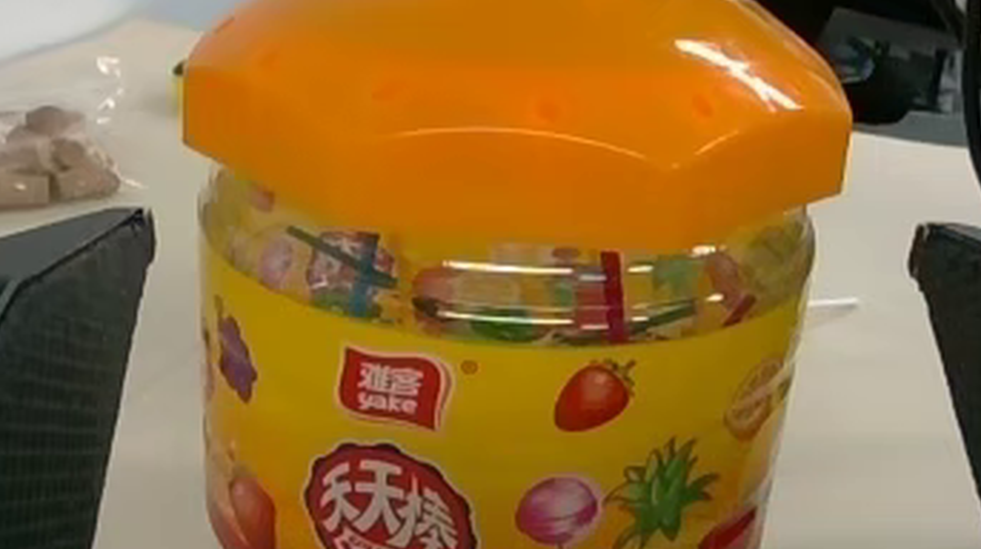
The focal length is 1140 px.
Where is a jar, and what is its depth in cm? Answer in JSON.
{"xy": [524, 167], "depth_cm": 17.7}
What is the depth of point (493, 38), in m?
0.188
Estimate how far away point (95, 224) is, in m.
0.092
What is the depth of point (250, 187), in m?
0.202
